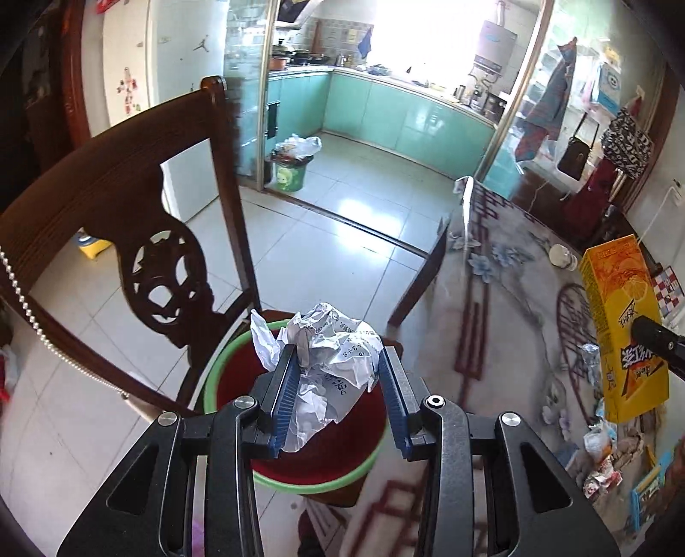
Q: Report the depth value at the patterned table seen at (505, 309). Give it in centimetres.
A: Around 36 cm
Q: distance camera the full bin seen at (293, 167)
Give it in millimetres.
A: Around 1569 mm
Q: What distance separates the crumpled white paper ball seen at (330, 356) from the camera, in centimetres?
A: Around 11 cm
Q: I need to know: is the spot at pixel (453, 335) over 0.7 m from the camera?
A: Nope
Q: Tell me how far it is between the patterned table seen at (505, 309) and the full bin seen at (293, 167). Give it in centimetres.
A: Around 154 cm
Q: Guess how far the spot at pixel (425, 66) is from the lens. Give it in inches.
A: Around 79 in
